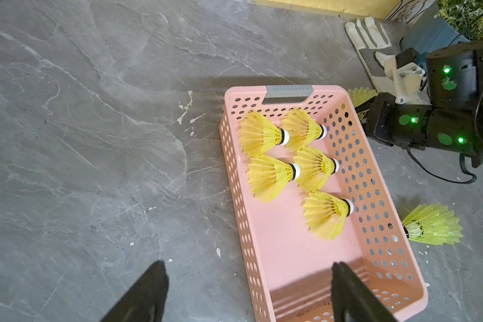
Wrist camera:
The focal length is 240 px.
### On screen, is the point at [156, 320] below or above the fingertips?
below

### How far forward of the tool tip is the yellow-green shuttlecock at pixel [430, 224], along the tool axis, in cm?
approximately 22.3 centimetres

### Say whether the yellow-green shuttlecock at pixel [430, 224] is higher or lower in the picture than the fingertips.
higher

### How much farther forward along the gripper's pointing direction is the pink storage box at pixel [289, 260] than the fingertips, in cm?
approximately 16.8 centimetres

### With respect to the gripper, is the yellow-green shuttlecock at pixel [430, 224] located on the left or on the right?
right

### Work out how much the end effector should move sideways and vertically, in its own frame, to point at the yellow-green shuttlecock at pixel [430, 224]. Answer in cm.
29.8 centimetres right, 20.0 centimetres down

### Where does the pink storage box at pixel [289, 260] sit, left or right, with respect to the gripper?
right

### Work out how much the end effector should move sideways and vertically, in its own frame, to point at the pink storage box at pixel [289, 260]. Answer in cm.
6.4 centimetres right, 20.8 centimetres down

